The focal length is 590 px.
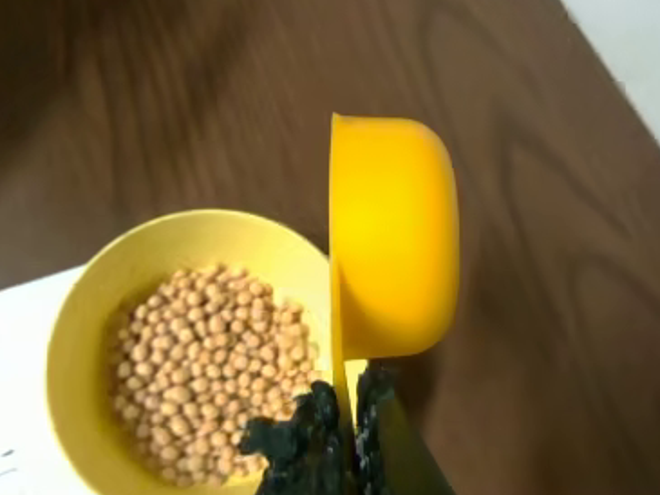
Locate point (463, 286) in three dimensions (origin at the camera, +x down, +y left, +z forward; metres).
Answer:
(0.022, -0.077, 0.339)

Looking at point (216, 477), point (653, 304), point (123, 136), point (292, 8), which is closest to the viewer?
point (216, 477)

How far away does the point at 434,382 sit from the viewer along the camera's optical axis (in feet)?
1.039

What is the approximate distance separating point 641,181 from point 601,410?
0.515 ft

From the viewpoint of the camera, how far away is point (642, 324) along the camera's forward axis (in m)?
0.350

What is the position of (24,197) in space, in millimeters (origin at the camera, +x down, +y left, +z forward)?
(-27, 164, 313)

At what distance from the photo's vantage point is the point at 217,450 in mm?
242

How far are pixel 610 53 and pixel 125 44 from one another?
1.071 ft

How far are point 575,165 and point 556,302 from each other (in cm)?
9.7

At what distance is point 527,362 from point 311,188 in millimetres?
156

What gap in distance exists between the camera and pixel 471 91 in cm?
38.8

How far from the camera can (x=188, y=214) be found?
23.7 centimetres

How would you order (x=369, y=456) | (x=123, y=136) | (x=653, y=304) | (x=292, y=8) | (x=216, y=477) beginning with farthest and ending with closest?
(x=292, y=8) > (x=653, y=304) > (x=123, y=136) > (x=216, y=477) > (x=369, y=456)

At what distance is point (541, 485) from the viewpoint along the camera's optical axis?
1.011 feet

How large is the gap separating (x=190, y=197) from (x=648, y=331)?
0.918 feet

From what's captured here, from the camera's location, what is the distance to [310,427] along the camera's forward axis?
0.086 metres

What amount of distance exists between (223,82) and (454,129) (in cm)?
14.9

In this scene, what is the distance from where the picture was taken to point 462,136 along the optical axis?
0.374 metres

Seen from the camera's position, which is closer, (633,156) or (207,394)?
(207,394)

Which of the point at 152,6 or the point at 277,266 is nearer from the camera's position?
the point at 277,266

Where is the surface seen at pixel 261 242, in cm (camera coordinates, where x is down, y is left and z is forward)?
(-0.2, 2.9, 24.9)

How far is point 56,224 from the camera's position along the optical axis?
311mm

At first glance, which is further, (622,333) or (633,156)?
(633,156)
